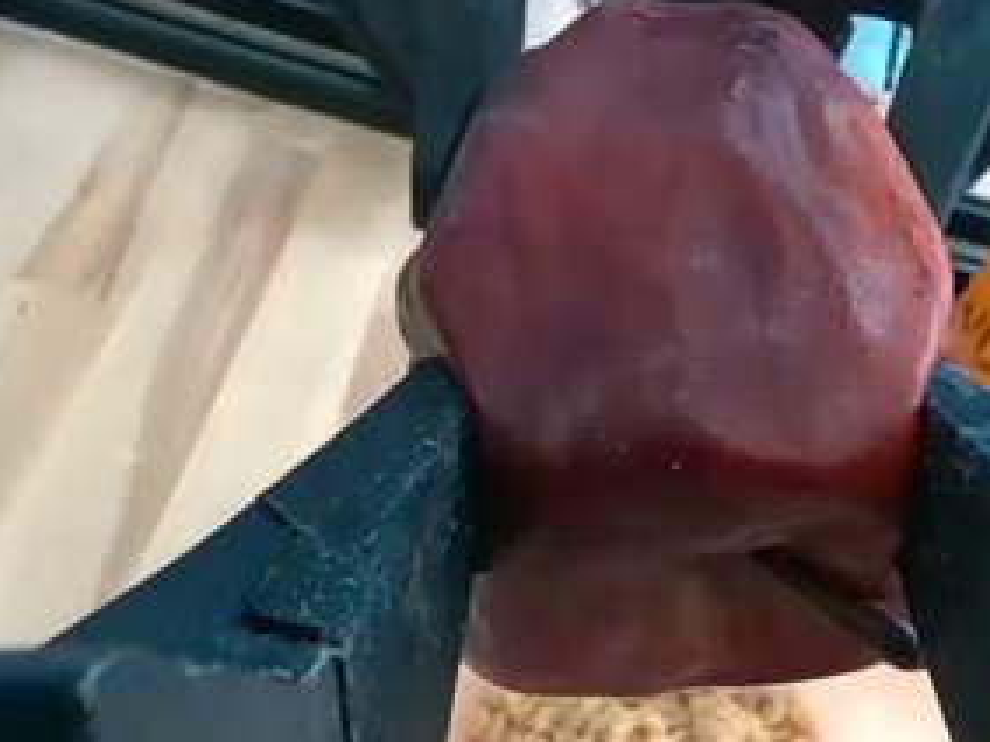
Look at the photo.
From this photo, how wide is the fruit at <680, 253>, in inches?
The width of the fruit at <680, 253> is 1.7 inches.

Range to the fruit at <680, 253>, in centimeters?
In camera coordinates, the fruit at <680, 253> has a depth of 9.4 centimeters.

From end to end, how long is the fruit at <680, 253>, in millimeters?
At its longest, the fruit at <680, 253> measures roughly 64 millimeters.

